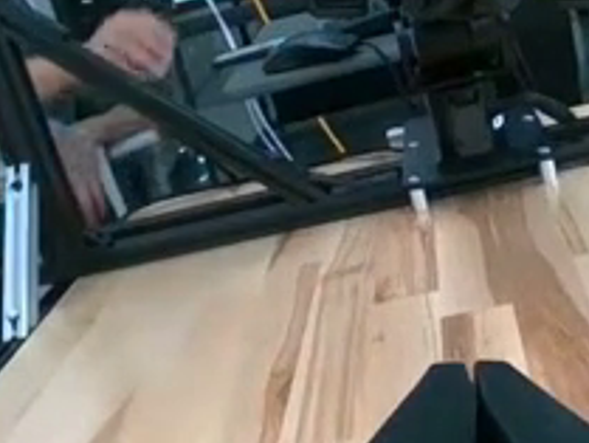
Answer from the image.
Looking through the camera, pixel (x=100, y=404) is about 56.4 cm away.
Comparing pixel (x=71, y=181) and pixel (x=364, y=71), the smaller distance from the camera belongs to pixel (x=71, y=181).
The estimated depth of pixel (x=435, y=427) from the camera is 8.3 cm.
The z-distance from the camera to pixel (x=446, y=52) is 71.4 cm.
Pixel (x=15, y=9) has a depth from the camera of 73.2 cm.
The camera's distance to pixel (x=105, y=277) comes out to 77.5 cm.
The 3D distance between pixel (x=100, y=404) and pixel (x=364, y=71) comes to 61.6 cm.
